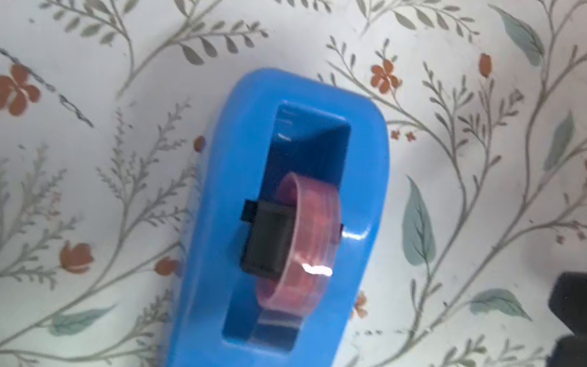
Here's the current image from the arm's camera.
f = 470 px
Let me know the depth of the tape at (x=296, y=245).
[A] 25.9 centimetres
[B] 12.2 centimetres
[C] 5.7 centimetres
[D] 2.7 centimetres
B

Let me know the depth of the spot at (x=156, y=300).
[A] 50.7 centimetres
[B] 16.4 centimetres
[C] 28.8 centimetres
B

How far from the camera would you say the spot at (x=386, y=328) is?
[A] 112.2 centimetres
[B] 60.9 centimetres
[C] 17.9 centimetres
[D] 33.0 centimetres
C

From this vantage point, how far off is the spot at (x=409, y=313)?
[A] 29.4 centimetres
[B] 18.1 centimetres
B

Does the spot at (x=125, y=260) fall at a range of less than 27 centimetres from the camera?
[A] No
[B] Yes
B

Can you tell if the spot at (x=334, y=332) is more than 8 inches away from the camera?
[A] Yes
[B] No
B

